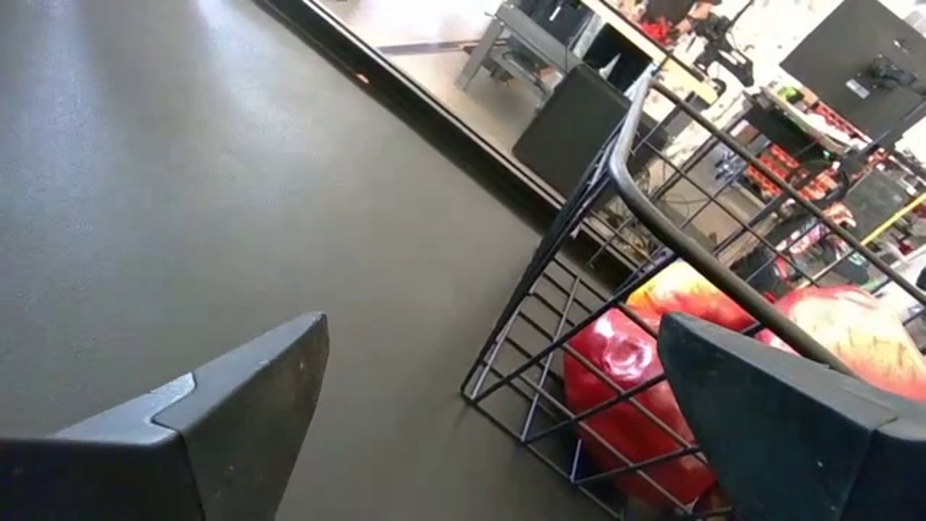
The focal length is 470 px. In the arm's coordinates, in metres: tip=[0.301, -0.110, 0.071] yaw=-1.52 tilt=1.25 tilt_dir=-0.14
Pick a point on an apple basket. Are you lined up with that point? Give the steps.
Apple basket: at (567, 384)
Where the gripper would land, going straight down: (365, 478)
Error right in the image ≈ 0.088 m
Error up in the image ≈ 0.058 m
Image right, in the arm's axes = (cos(yaw), sin(yaw)) = (cos(-1.52), sin(-1.52)) = (0.051, -0.999)
Image up, in the arm's axes = (-sin(yaw), cos(yaw)) = (0.999, 0.051)
Move = error right · image right + error up · image up = 0.088 · (0.051, -0.999) + 0.058 · (0.999, 0.051) = (0.062, -0.085) m
New position = tip + move = (0.301, -0.110) + (0.062, -0.085) = (0.363, -0.195) m
Length of the move = √(0.062² + (-0.085)²) = 0.105 m
Lined up (within 0.02 m)? 0.105 ≥ 0.02, so no
